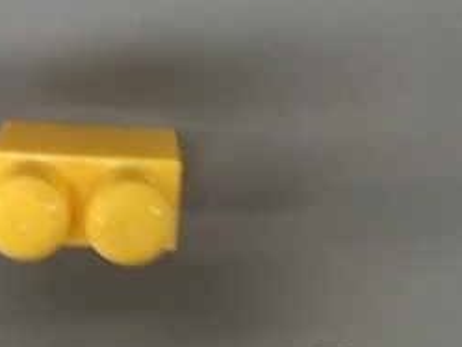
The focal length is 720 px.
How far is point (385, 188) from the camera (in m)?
0.27
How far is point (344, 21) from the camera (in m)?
0.25
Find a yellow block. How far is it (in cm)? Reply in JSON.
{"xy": [64, 184], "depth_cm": 22.7}
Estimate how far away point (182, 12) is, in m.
0.25
